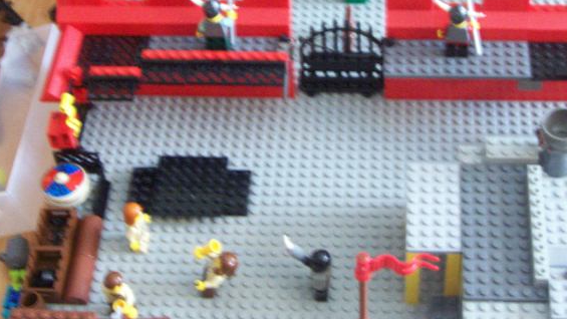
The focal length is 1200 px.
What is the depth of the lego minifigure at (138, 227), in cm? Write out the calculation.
Edge pixels: (135, 202), (138, 254)
True size: about 3.4 cm
Apparent size = sqrt((138 - 135)^2 + (254 - 202)^2) = 52 px
Distance = focal length * true size / apparent size = 1200 * 3.4 / 52 = 78.5 cm
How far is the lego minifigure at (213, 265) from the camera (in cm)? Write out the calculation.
Edge pixels: (212, 239), (212, 297)
True size: about 3.6 cm
Apparent size = 297 - 239 = 58 px
Distance = focal length * true size / apparent size = 1200 * 3.6 / 58 = 74.5 cm
